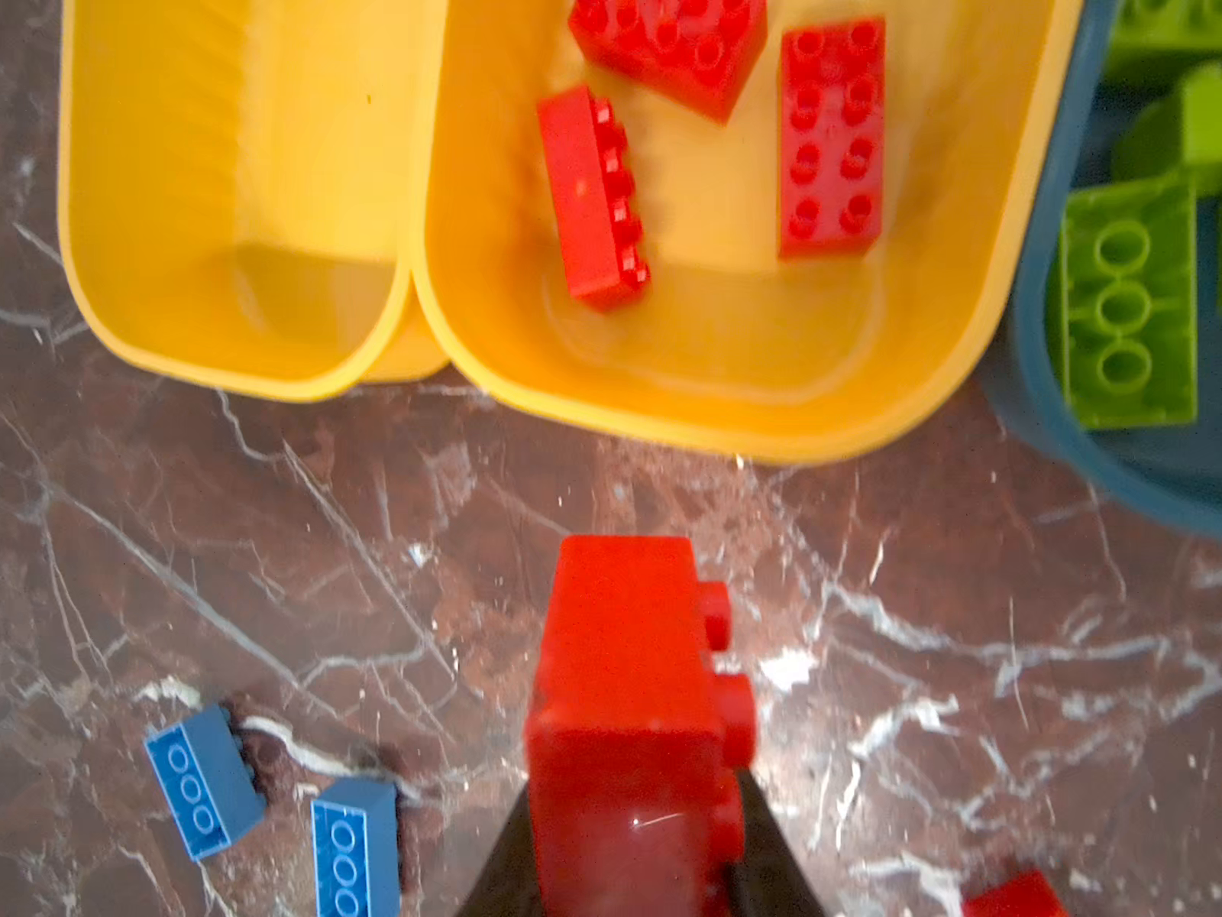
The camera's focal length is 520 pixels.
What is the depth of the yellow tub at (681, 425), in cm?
13.8
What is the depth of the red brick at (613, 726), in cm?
5.4
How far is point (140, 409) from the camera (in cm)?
28.9
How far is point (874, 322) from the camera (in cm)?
18.0
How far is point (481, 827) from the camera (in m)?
0.250
